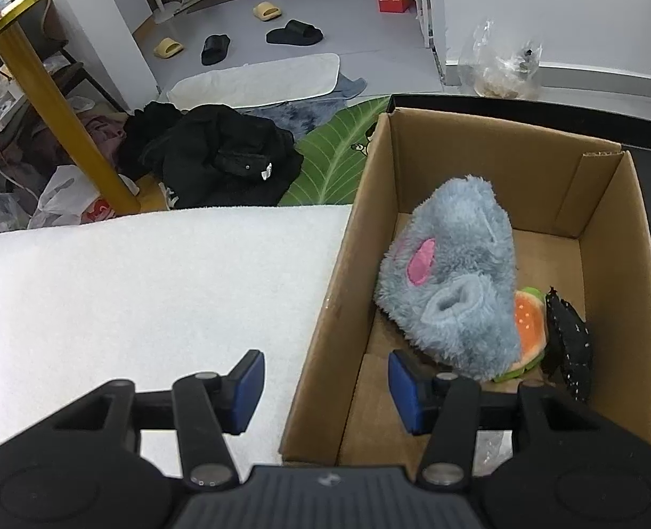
What's the straight distance from the spot at (301, 2) over to the spot at (649, 104)?
1. 292.6 cm 2. 157.7 cm 3. 542.9 cm
2

Say the depth of the spot at (65, 377).
1. 27.4 cm 2. 7.3 cm 3. 14.1 cm
1

I want to know how far the spot at (182, 55) is from the camera.
1. 333.3 cm 2. 34.7 cm 3. 156.7 cm 4. 73.7 cm
3

